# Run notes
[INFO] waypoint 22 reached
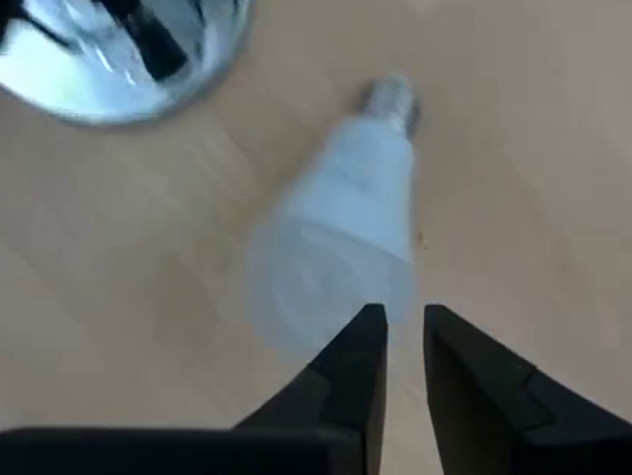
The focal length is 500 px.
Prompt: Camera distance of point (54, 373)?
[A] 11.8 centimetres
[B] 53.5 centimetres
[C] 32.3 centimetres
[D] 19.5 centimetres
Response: D

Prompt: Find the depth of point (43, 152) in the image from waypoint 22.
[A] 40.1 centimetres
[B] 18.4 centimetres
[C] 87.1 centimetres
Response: B

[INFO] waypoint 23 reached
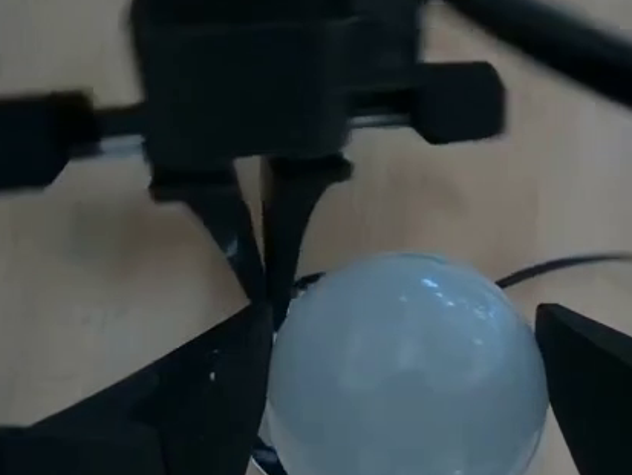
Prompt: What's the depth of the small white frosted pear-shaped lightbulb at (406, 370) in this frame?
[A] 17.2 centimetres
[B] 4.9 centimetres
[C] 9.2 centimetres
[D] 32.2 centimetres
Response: C

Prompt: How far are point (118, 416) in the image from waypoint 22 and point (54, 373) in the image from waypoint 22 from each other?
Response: 2.9 centimetres.

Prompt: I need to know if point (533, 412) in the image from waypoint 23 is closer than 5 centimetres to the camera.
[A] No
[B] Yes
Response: A

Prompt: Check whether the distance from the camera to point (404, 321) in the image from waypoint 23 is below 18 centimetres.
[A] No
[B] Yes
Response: B

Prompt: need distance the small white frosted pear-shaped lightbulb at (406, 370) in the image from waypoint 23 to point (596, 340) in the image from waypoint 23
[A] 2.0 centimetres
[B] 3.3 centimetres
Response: B

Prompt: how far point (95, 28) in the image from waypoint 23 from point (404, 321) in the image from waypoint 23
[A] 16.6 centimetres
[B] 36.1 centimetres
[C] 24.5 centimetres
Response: C

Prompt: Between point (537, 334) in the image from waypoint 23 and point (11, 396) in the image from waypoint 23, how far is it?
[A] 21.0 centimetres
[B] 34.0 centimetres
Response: A

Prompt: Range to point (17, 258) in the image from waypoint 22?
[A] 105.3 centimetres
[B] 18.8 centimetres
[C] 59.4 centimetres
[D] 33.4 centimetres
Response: B

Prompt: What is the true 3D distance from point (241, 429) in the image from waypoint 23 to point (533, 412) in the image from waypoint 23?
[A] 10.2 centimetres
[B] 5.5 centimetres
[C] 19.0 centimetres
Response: B

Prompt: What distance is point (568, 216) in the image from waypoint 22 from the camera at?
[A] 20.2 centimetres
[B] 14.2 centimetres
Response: A

